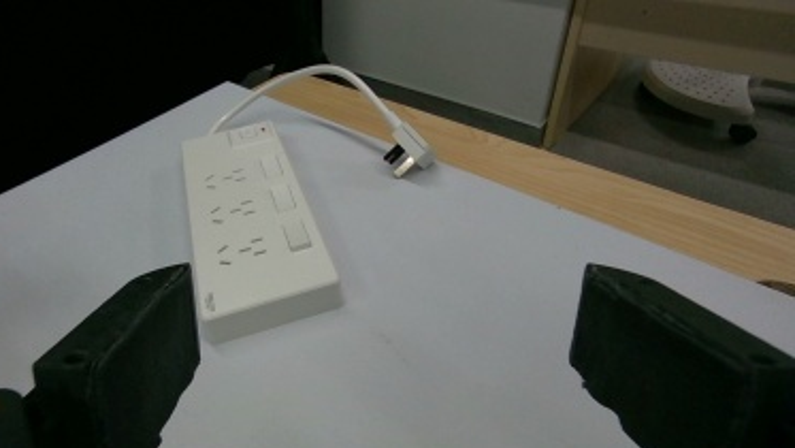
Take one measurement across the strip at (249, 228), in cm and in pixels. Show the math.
Physical size ≈ 8.3 cm
Endpoints: (192, 244), (309, 213)
Size in the image = √((309 − 192)² + (244 − 213)²) = 121 px
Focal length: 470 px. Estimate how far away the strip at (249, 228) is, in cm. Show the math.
Distance = focal length × physical size ÷ size in the image = 470 × 8.3 ÷ 121 = 32.2 cm
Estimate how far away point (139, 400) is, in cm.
7.4
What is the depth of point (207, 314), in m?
0.27
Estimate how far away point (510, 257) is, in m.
0.31
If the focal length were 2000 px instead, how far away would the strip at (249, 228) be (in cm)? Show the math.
Distance = focal length × physical size ÷ size in the image = 2000 × 8.3 ÷ 121 = 137.2 cm
